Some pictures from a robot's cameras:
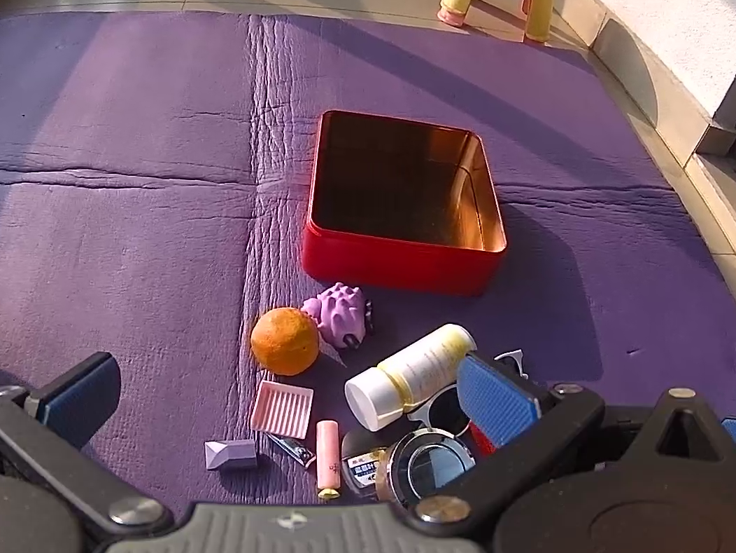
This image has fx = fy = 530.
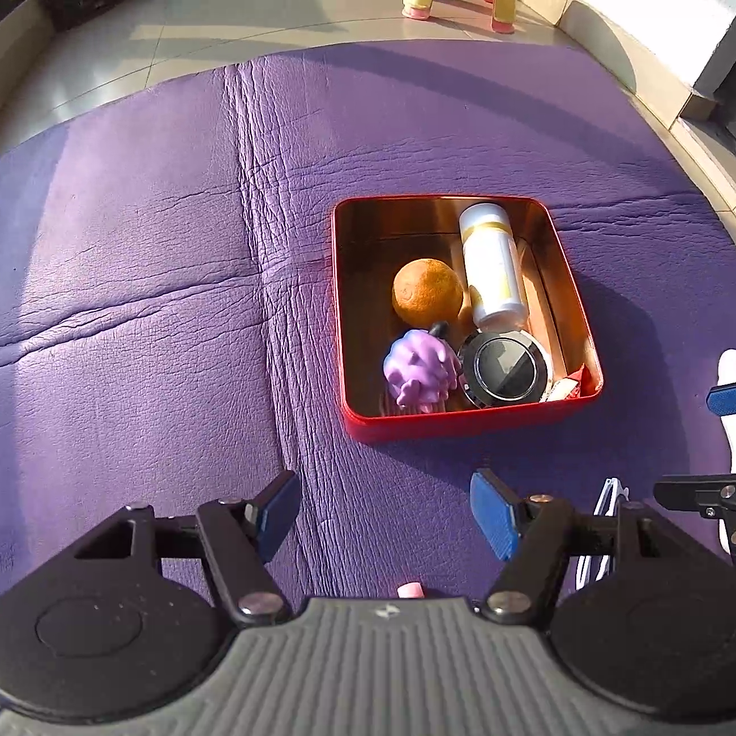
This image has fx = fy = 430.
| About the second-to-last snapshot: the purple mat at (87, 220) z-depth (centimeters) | 52.5 |
